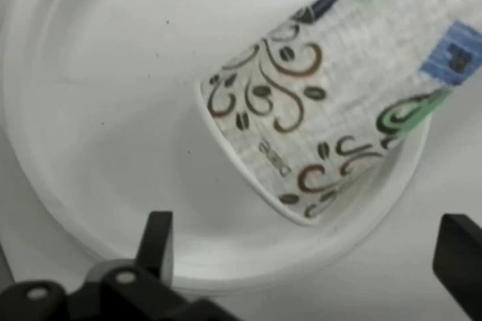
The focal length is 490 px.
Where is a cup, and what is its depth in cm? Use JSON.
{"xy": [318, 99], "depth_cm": 18.8}
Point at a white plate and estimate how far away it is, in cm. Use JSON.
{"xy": [137, 10], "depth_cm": 25.2}
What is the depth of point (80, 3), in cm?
24.6
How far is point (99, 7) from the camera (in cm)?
25.0
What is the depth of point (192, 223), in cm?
29.8
